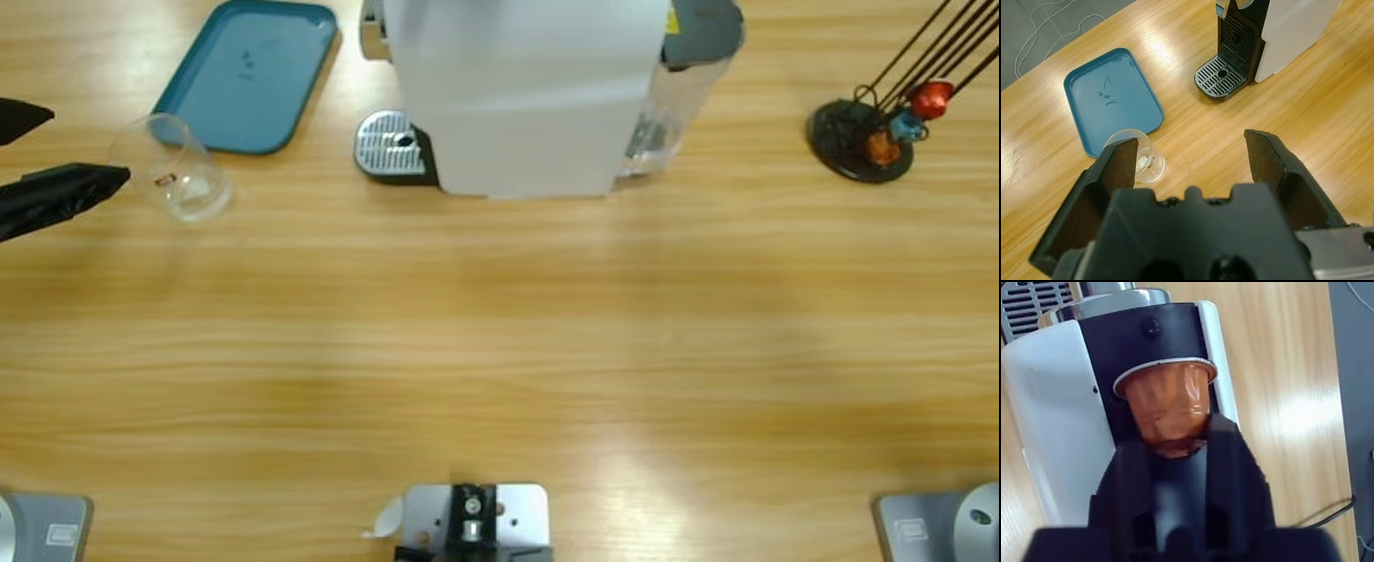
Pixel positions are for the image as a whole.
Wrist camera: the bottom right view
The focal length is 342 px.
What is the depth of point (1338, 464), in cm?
50.6
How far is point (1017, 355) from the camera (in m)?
0.129
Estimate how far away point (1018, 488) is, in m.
0.315
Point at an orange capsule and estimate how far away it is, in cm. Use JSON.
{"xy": [1167, 404], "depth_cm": 11.2}
